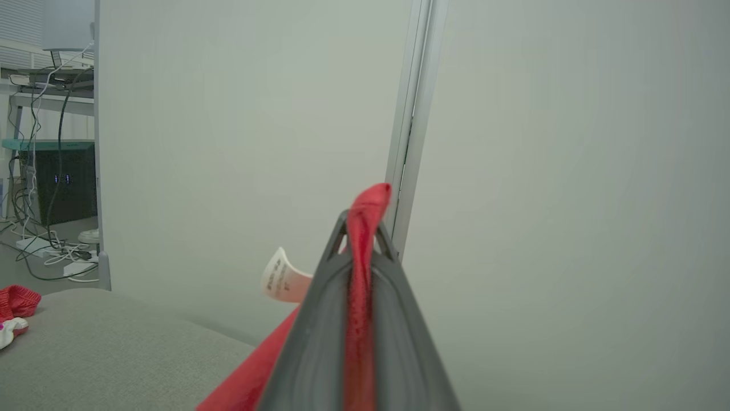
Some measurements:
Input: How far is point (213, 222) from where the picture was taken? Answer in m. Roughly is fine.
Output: The camera is 0.81 m from point (213, 222).
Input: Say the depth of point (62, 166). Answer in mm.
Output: That's 1515 mm.
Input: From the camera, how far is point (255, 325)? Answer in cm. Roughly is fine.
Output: Estimated at 81 cm.
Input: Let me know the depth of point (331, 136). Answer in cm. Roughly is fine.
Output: Roughly 66 cm from the viewpoint.
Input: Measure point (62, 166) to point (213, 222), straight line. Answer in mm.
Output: The distance is about 1484 mm.
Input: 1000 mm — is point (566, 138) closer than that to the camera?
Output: yes
